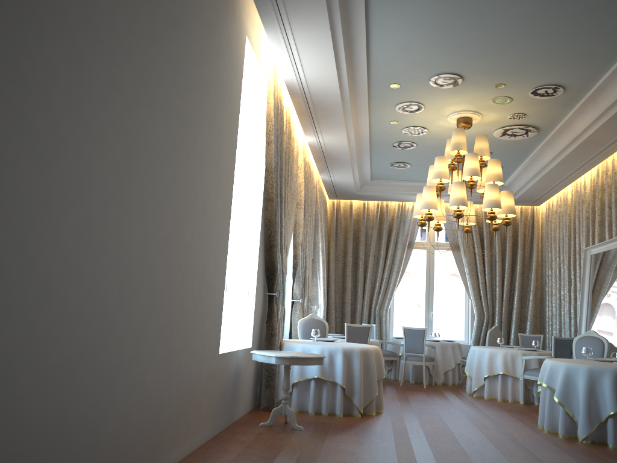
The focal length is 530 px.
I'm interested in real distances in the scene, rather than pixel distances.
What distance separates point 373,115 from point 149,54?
541cm

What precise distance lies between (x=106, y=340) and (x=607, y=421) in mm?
5405

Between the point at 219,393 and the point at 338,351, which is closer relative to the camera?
the point at 219,393

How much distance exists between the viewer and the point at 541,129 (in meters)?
8.45

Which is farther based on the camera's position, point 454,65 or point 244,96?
point 244,96

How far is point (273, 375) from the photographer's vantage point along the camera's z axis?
6654mm

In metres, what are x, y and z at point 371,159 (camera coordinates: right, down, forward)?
(1.25, -1.42, 10.57)

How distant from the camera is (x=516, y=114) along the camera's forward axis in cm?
789

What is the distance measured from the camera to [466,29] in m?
5.74

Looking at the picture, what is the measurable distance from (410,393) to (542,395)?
279cm

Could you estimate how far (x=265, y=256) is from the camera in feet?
22.8

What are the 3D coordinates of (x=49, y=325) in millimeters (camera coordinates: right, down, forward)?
(-1177, 426, 2431)

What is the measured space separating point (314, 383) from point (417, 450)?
1.81 meters

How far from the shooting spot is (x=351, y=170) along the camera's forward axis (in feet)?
34.5

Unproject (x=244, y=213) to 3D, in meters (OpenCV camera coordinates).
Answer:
(-0.80, -0.23, 6.74)

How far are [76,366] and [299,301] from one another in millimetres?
6746

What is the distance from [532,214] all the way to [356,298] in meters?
4.61

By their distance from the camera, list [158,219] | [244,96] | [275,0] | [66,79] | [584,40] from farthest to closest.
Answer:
[244,96] → [584,40] → [275,0] → [158,219] → [66,79]

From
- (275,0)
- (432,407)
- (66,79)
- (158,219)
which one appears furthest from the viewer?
(432,407)

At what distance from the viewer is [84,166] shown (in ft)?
8.72

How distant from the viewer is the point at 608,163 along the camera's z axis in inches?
356

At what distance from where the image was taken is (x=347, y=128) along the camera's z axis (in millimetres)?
8316

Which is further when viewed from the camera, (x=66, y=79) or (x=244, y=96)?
(x=244, y=96)
